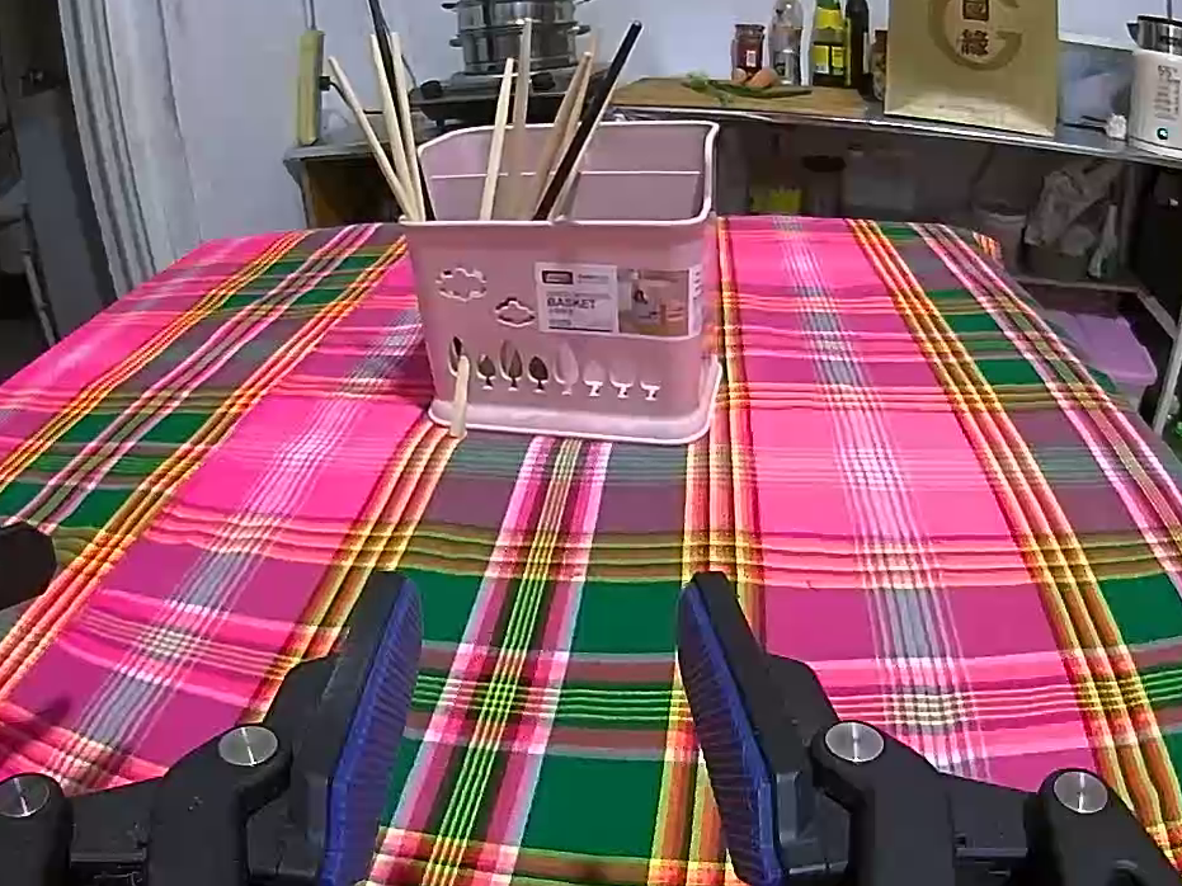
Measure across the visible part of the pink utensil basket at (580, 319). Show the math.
Physical size ≈ 14.1 cm
Opposite edges: (416, 284), (710, 281)
Size in pixels = sqrt((710 - 416)^2 + (284 - 281)^2) = 294 px
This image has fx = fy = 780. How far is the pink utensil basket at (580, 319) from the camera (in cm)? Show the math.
Depth = focal length * physical size / size in pixels = 780 * 14.1 / 294 = 37.4 cm
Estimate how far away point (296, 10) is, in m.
1.381
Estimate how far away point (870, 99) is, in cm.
125.8
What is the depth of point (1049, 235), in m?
1.338
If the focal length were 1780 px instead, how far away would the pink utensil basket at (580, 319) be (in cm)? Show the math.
Depth = focal length * physical size / size in pixels = 1780 * 14.1 / 294 = 85.4 cm
